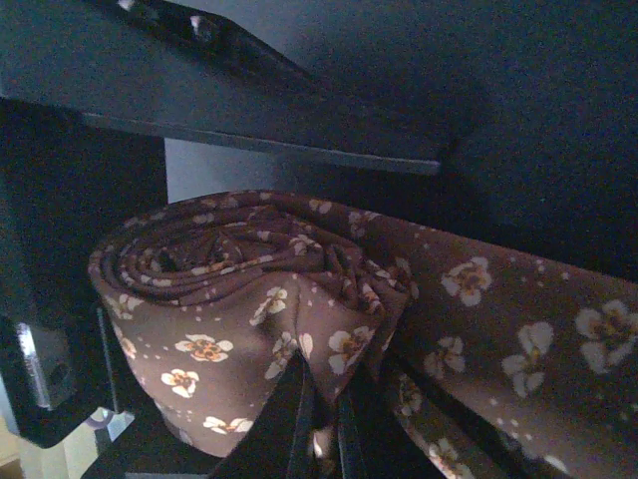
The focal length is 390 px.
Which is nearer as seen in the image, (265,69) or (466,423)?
(466,423)

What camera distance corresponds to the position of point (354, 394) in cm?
7.1

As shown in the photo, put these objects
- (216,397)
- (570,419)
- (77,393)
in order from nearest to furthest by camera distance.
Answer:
(570,419), (216,397), (77,393)

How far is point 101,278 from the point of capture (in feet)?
0.272

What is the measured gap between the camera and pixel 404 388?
85 millimetres

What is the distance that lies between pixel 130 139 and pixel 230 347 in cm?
6.6

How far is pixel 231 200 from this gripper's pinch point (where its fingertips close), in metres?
0.050

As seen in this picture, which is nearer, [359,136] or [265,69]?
[359,136]

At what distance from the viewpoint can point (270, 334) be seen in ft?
0.260

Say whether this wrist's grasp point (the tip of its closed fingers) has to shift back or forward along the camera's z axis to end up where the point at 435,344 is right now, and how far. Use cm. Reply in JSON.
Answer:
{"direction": "back", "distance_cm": 1.9}

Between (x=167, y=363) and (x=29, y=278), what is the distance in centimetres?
3.5

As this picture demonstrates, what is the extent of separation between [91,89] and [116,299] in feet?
0.132

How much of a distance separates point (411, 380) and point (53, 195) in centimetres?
8.7

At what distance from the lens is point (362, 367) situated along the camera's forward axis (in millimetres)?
81

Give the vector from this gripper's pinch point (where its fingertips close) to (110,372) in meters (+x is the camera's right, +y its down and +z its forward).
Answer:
(-0.069, 0.009, 0.029)

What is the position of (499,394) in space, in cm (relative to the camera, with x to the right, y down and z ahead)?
(3.2, 2.7, 6.8)

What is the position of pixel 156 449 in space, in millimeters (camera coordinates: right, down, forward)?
(-44, 58, 107)

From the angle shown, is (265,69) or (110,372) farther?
(110,372)

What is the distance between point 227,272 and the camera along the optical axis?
7.9 centimetres

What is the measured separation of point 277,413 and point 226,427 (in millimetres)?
36

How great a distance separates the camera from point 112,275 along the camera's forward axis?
0.273ft

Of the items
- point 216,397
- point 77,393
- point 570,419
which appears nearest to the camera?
point 570,419

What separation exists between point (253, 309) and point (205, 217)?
3.3 cm

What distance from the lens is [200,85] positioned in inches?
2.48

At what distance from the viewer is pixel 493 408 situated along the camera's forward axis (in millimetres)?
68

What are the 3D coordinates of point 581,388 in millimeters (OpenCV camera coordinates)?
(41, 23, 59)

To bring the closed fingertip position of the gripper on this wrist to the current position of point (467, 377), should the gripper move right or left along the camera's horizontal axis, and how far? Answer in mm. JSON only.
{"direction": "right", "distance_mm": 25}
